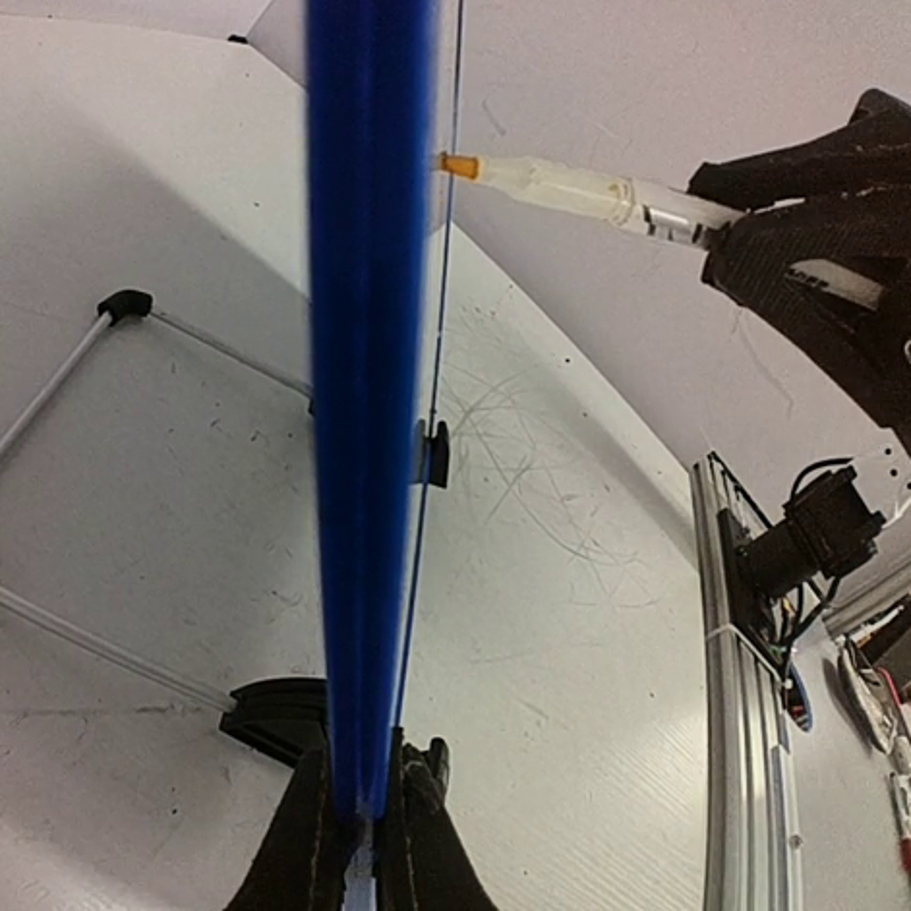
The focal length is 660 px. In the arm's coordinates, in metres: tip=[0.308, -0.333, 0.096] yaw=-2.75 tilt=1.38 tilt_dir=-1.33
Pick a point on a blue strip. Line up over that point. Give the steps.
Blue strip: pixel (368, 29)
Where the gripper would land: (147, 860)
Offset right in the image: about -0.057 m, ignoring height (the point only appears right of the landing spot because of the viewpoint)
Offset up in the image: about -0.005 m, ignoring height (the point only appears above the landing spot because of the viewpoint)
Image right, in the arm's axes = (cos(yaw), sin(yaw)) = (cos(-2.75), sin(-2.75)) = (-0.924, -0.382)
Image up, in the arm's axes = (-sin(yaw), cos(yaw)) = (0.382, -0.924)
Move = offset right * image right + offset up * image up = -0.057 * (-0.924, -0.382) + (-0.005) * (0.382, -0.924) = (0.051, 0.026) m
Goal = tip + move = (0.308, -0.333) + (0.051, 0.026) = (0.359, -0.307) m
Length of the move = sqrt(0.051^2 + 0.026^2) = 0.057 m
Lined up to begin with (within 0.02 m)? 0.057 >= 0.02, so no
